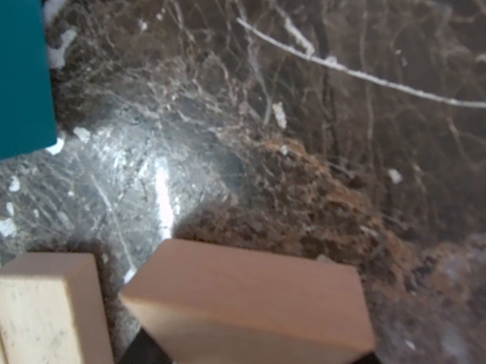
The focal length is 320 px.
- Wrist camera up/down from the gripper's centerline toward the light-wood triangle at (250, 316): Up
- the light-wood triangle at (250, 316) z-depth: 7.0 cm
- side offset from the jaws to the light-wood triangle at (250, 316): Right: 0.1 cm
